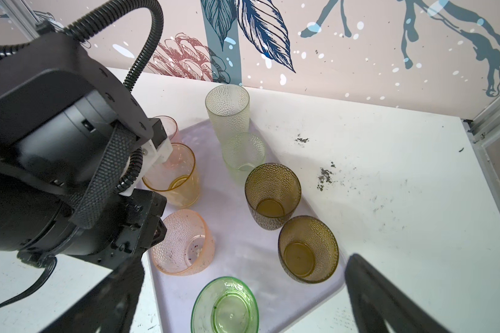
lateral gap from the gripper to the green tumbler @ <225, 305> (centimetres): left by 2.5
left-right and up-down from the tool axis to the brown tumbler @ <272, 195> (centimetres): right by 5.2, down by 14.7
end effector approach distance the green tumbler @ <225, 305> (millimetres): 103
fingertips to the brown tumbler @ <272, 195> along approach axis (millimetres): 225
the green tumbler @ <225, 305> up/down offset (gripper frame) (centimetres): down by 23.0
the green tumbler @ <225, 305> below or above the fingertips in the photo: below
